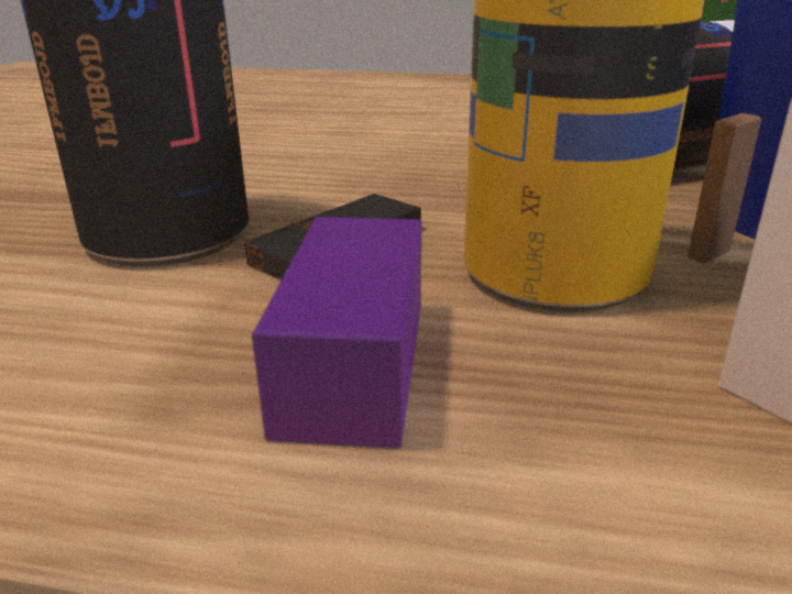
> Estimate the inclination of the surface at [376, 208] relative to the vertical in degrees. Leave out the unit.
90
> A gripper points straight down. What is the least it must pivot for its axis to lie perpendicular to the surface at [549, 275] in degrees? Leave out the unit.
90
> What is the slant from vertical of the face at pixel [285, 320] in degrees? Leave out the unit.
90
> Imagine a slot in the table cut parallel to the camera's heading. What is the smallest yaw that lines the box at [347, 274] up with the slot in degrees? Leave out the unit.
6
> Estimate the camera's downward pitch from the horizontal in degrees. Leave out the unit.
28
